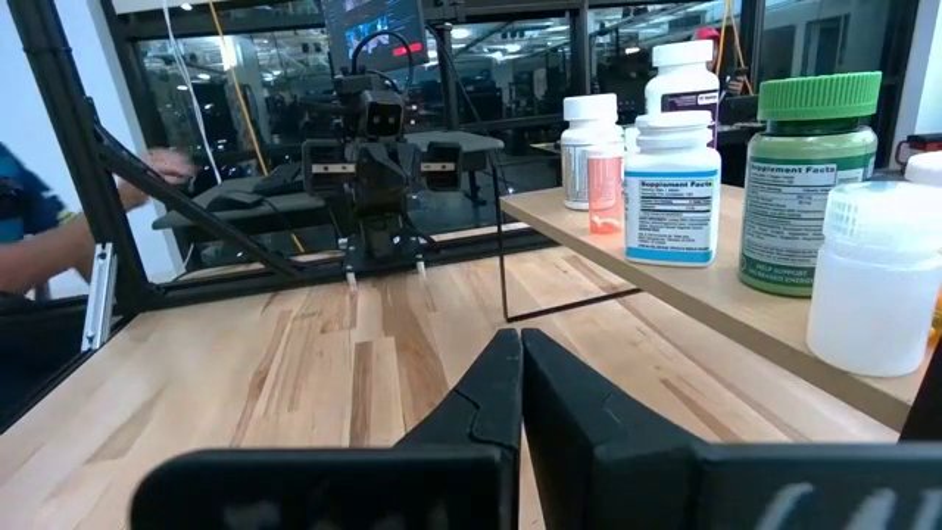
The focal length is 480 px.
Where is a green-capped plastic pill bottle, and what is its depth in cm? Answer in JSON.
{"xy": [813, 153], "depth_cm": 19.5}
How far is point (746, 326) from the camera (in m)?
0.205
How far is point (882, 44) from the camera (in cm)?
370.1
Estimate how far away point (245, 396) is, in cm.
45.0
